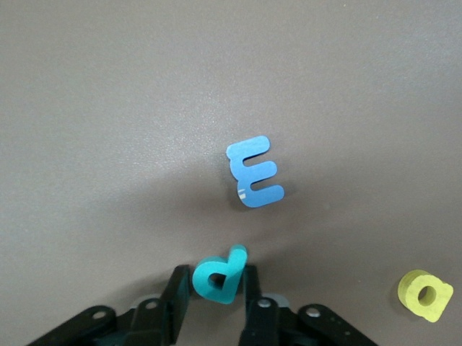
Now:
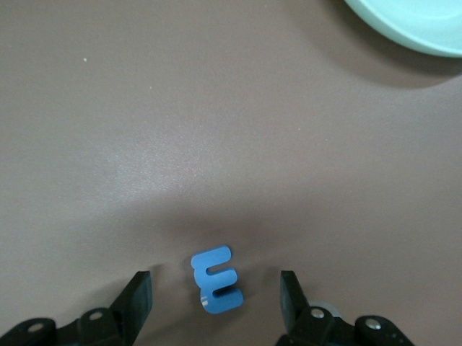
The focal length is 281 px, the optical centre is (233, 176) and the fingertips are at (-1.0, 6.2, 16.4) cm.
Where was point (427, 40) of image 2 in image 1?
out of view
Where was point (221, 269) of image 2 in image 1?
[259, 161]
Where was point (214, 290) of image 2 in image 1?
[252, 183]
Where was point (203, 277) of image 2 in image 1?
[240, 169]
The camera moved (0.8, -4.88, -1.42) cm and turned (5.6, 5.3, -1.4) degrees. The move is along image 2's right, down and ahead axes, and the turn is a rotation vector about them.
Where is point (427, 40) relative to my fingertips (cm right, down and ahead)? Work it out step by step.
Same point in image 1: out of view, so can't triangulate
Estimated depth: about 18.7 cm
Right of the camera: about 13.1 cm
Down from the camera: about -9.2 cm
Offset = (right, down, depth) - fingertips = (13.1, -9.2, 18.7) - (-1.0, 6.2, 16.4) = (14.1, -15.4, 2.3) cm
If I closed now, would that point be between the fingertips? no
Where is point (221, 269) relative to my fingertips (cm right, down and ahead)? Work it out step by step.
Same point in image 1: (259, 161)
Lens distortion: small
Without the rotation = (259, 161) rotated by (-5.6, -5.3, 1.4) degrees = (233, 189)
Parallax in y = 189 - 269 = -80 px
Pixels from centre = 189 - 176 = 13 px
Depth = (focal length * move down - pixels from centre * move ahead) / parallax = (281 * (-4.88) - 13 * (-1.42)) / (-80) = (-1371.28 - (-18.46)) / (-80) = -1352.82 / (-80) = 16.9 cm
Right of the camera = (x - centre x) * depth / focal length = (221 - 233) * 16.9 / 281 = -0.7 cm
Down from the camera = (y - centre y) * depth / focal length = (269 - 176) * 16.9 / 281 = 5.6 cm
Offset = (right, down, depth) - fingertips = (-0.7, 5.6, 16.9) - (-1.0, 6.2, 16.4) = (0.3, -0.6, 0.5) cm
If I closed now, would that point be between the fingertips? maybe
